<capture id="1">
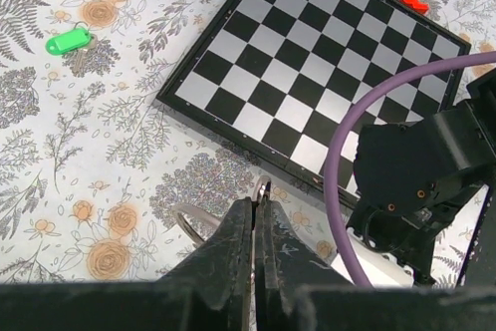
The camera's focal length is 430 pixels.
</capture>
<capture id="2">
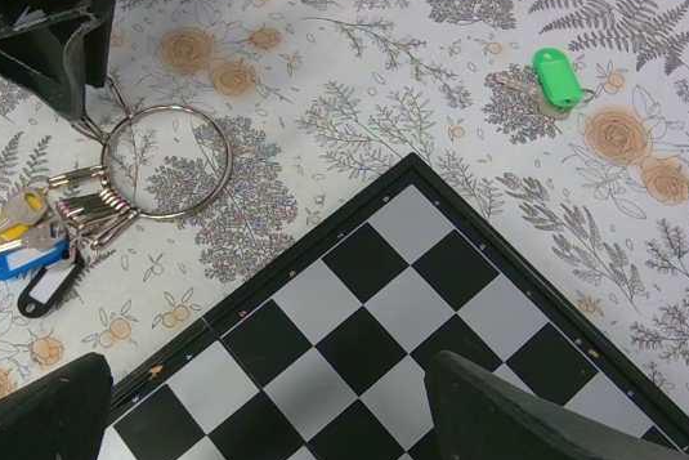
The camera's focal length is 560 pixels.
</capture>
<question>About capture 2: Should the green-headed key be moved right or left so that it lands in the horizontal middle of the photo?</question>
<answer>Left.</answer>
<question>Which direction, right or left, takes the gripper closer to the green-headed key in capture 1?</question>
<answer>Left.</answer>
